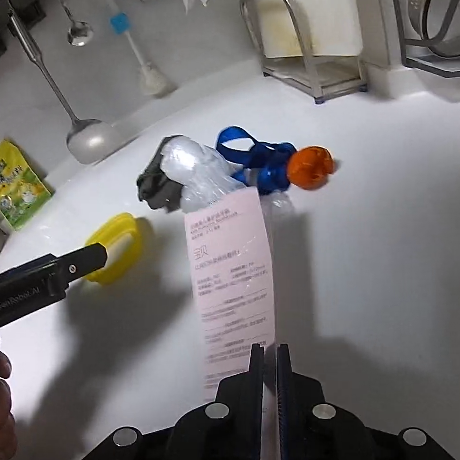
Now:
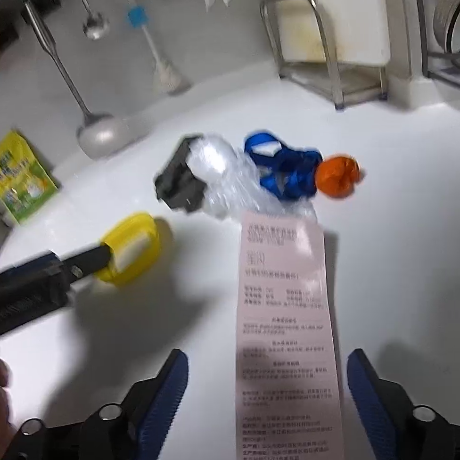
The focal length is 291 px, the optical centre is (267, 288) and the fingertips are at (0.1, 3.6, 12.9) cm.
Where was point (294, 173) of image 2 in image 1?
[265, 166]
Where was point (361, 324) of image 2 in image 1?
[339, 313]
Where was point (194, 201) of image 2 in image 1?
[173, 200]
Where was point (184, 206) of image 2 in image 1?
[165, 206]
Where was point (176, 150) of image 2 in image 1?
[157, 151]
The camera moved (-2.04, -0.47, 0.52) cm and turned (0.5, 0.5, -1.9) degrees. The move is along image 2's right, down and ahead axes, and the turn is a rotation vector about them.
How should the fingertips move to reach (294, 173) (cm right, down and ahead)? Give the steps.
Match in image 1: (265, 166)
Lens distortion: small
Corrected for the turn = (265, 166) rotated by (-0.5, -0.5, 1.9) degrees = (266, 169)
Disparity in x = 266 - 294 = -28 px
Pixels from centre = 266 - 267 = -1 px
Depth = (focal length * move right - pixels from centre * move ahead) / disparity = (291 * (-2.04) - (-1) * 0.52) / (-28) = (-593.64 - (-0.52)) / (-28) = -593.12 / (-28) = 21.2 cm
Right of the camera: about 2.1 cm
Down from the camera: about -8.9 cm
From the fingertips = (right, down, depth) - fingertips = (2.1, -8.9, 21.2) - (0.1, 3.6, 12.9) = (2.0, -12.5, 8.3) cm
Would closing now pinch that exact spot? no
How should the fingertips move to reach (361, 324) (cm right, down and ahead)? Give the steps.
Match in image 1: (339, 313)
Lens distortion: too large to triangulate
Depth by eye: about 16.3 cm
Right of the camera: about 5.5 cm
Down from the camera: about 2.1 cm
From the fingertips = (right, down, depth) - fingertips = (5.5, 2.1, 16.3) - (0.1, 3.6, 12.9) = (5.4, -1.5, 3.4) cm
Would closing now pinch that exact spot? no
